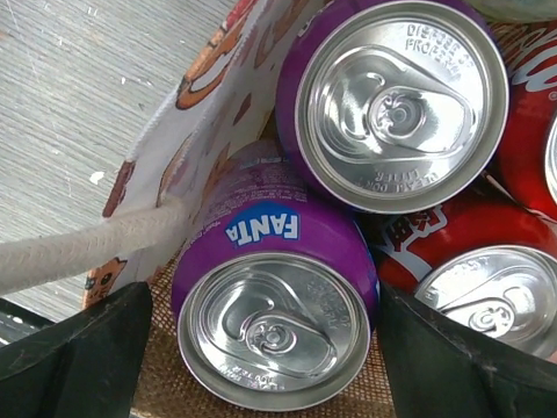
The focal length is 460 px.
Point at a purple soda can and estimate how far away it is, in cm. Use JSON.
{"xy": [393, 87], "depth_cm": 11.4}
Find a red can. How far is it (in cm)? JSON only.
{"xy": [409, 244], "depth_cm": 14.6}
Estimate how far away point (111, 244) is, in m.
0.100
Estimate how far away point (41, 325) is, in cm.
31.3
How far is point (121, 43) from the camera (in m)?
0.223
